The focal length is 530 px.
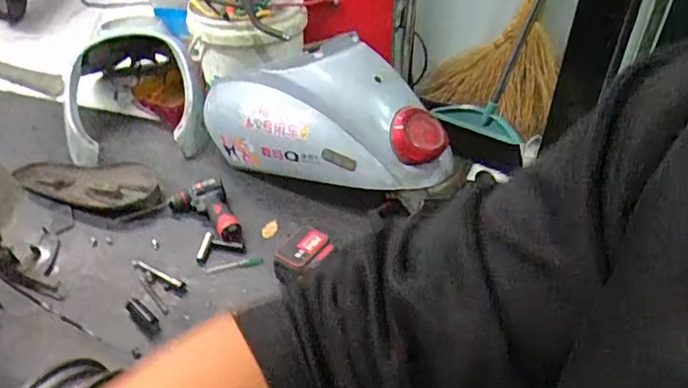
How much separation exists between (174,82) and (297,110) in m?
0.687

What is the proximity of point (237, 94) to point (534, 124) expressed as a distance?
92.2cm

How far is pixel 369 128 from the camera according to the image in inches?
42.83

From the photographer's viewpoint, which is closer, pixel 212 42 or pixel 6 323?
pixel 6 323

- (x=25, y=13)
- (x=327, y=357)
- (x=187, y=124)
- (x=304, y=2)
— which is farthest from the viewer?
(x=25, y=13)

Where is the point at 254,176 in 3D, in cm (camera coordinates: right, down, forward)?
(-21.7, -4.3, 127.5)

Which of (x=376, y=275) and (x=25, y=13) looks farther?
(x=25, y=13)

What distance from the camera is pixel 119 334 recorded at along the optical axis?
957mm

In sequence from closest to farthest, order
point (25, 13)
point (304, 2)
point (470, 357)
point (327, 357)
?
1. point (470, 357)
2. point (327, 357)
3. point (304, 2)
4. point (25, 13)

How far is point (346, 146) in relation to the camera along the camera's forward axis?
109.7 centimetres

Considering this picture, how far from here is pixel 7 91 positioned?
5.219 feet

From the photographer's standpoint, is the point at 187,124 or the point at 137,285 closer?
the point at 137,285

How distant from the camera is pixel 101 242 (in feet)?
3.773

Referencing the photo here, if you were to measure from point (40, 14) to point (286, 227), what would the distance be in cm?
150.6

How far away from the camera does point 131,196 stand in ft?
4.084

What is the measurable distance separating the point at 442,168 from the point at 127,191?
29.17 inches

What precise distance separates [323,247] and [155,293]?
0.346 metres

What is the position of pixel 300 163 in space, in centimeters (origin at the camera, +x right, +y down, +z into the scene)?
(-9.6, -6.7, 114.8)

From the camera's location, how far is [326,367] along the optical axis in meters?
0.283

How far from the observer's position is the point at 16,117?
58.92 inches

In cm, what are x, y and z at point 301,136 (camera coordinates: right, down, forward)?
(-9.0, -12.1, 111.6)

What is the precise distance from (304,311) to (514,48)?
154.6cm

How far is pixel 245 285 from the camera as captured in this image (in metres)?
1.086
